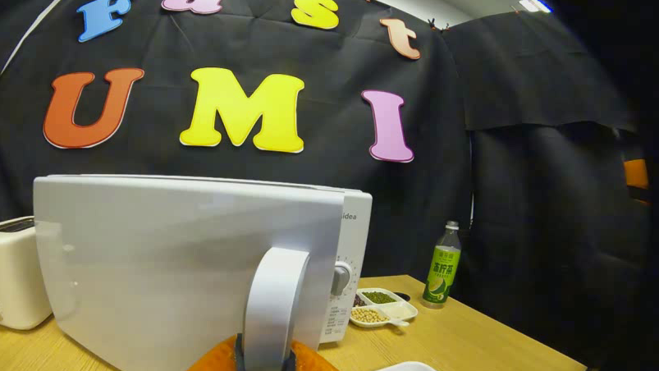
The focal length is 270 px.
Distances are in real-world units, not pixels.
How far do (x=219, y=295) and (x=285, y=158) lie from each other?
64.0 cm

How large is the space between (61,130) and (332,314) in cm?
86.5

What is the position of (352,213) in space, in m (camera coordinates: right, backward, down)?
(0.029, -0.324, 0.039)

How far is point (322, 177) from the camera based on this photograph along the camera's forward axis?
784mm

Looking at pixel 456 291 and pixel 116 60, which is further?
pixel 456 291

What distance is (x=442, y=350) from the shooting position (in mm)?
330

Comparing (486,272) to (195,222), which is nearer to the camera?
(195,222)

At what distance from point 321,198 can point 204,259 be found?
0.244 ft

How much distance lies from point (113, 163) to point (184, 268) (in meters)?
0.645

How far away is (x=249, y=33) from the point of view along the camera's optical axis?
0.732m

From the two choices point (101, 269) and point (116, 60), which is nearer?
point (101, 269)

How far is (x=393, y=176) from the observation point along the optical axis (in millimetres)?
882

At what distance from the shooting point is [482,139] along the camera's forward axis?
0.938 m

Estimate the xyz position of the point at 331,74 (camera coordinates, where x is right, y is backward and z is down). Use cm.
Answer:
(2.6, -83.2, -43.4)

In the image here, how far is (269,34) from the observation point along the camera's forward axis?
75.9 cm

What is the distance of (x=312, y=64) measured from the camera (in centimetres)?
80.8

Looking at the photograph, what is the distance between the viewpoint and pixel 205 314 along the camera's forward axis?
4.80 inches
